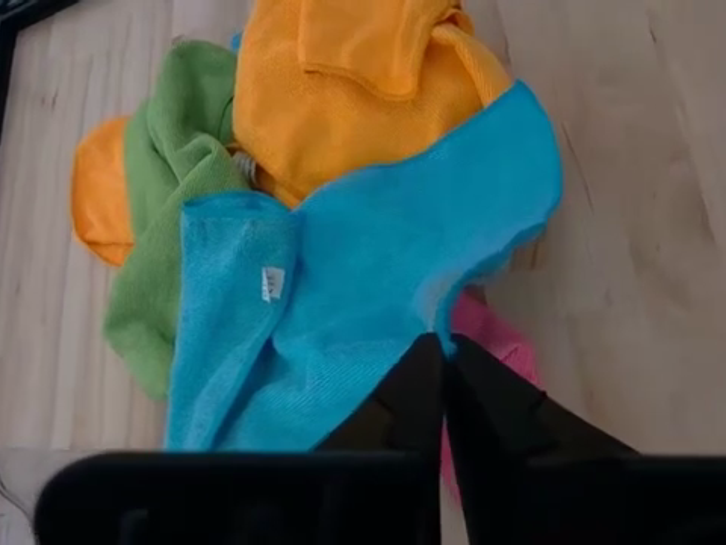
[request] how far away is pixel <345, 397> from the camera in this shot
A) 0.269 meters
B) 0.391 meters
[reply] A
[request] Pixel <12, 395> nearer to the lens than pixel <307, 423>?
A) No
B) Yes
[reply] A
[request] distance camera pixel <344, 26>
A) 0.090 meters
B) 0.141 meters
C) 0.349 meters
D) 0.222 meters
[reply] C
